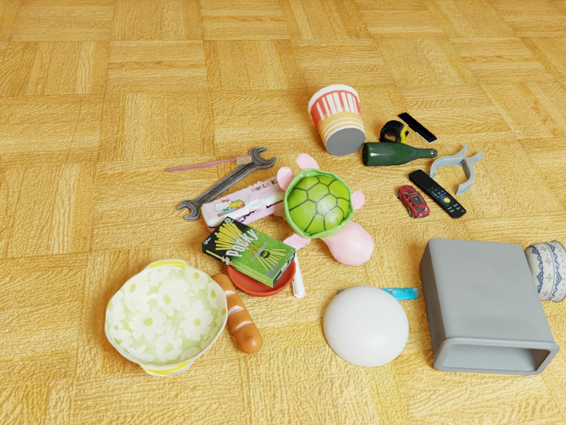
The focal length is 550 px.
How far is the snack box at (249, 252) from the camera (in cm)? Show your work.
Edges: (212, 231), (285, 269)
Real span ≈ 14.8 cm
Span in pixels = √((285 − 212)² + (269 − 231)²) = 82 px
Distance = focal length × real span ÷ span in pixels = 550 × 14.8 ÷ 82 = 99.3 cm
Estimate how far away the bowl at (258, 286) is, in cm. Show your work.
Edges: (228, 275), (295, 269)
Real span ≈ 12.3 cm
Span in pixels = √((295 − 228)² + (275 − 269)²) = 67 px
Distance = focal length × real span ÷ span in pixels = 550 × 12.3 ÷ 67 = 101.0 cm
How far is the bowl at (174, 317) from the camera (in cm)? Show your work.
Edges: (124, 357), (207, 274)
Real span ≈ 19.1 cm
Span in pixels = √((207 − 124)² + (357 − 274)²) = 117 px
Distance = focal length × real span ÷ span in pixels = 550 × 19.1 ÷ 117 = 89.8 cm
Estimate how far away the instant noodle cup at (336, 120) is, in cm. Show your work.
Edges: (338, 84), (338, 155)
Real span ≈ 16.5 cm
Span in pixels = 155 − 84 = 71 px
Distance = focal length × real span ÷ span in pixels = 550 × 16.5 ÷ 71 = 127.8 cm
